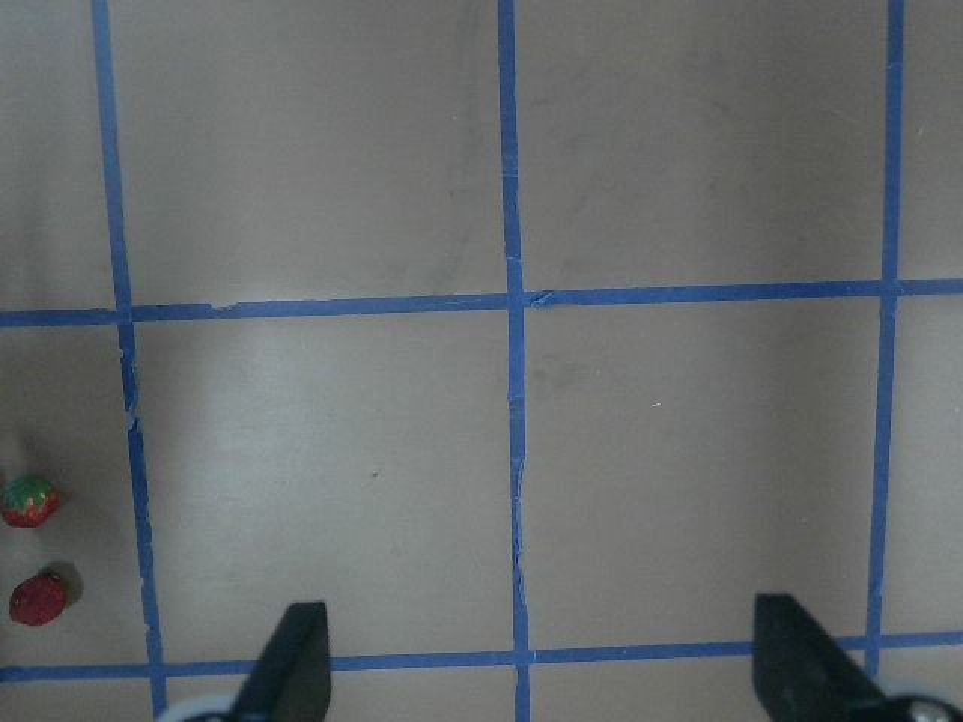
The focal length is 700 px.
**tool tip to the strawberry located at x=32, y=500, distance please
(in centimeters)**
It's 39.7cm.

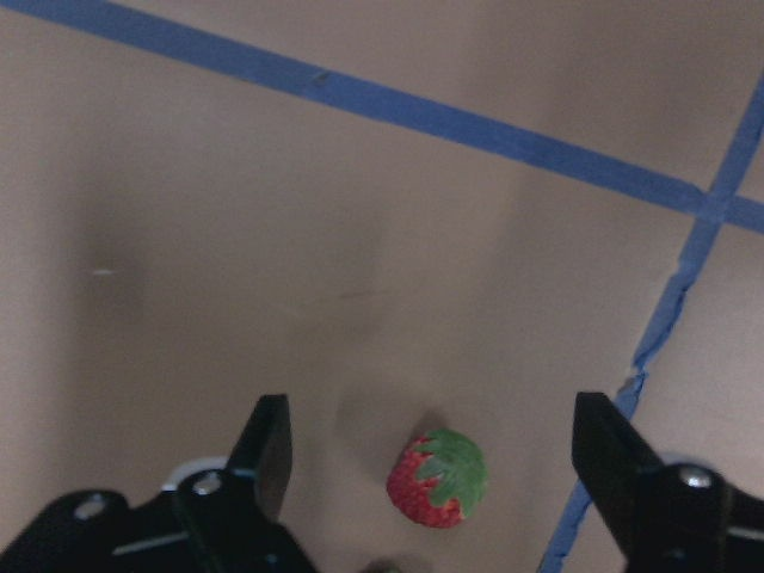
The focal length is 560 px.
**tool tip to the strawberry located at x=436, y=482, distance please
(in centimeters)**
It's 3.8cm.

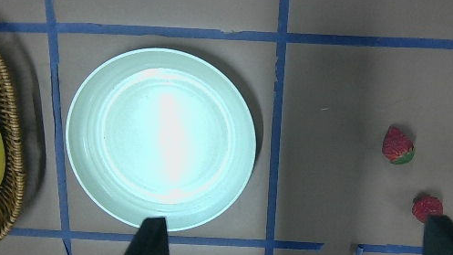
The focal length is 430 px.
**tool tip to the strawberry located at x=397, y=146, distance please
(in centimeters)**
It's 31.1cm.

